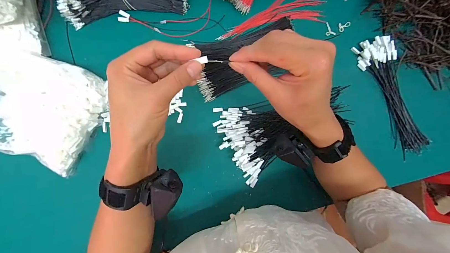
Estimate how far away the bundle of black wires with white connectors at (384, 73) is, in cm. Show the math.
Endpoints: (376, 36), (419, 153)
Real span ≈ 26.3 cm
Span in the image = √((419 - 376)² + (153 - 36)²) = 125 px
Focal length ≈ 200 px
Depth = focal length × real span / span in the image = 200 × 26.3 / 125 = 42.1 cm
